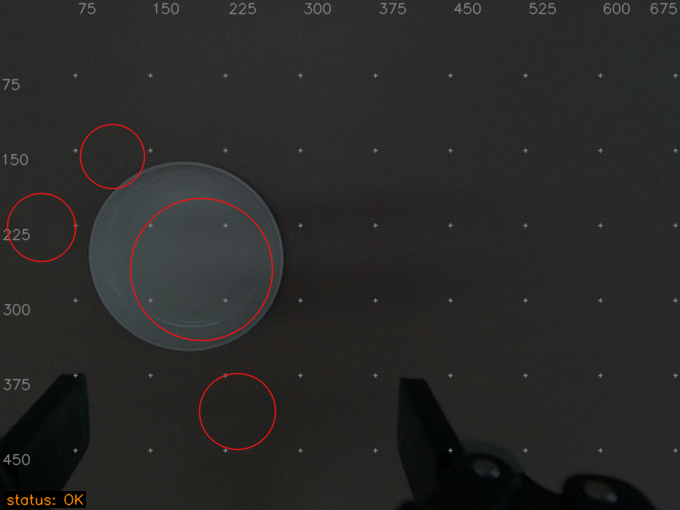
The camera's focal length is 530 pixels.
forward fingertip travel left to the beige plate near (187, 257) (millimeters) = 392
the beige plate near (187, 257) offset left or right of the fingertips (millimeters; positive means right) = -86
